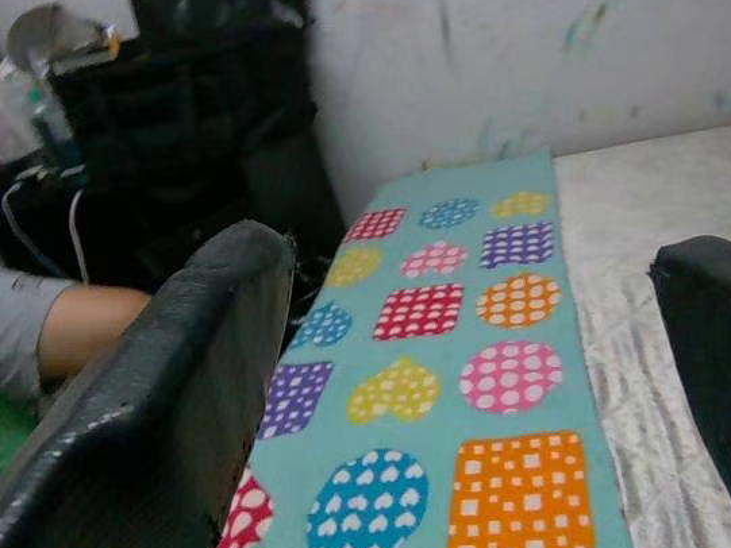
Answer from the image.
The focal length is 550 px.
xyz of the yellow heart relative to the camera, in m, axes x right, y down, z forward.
[-0.042, 0.208, 0.704]
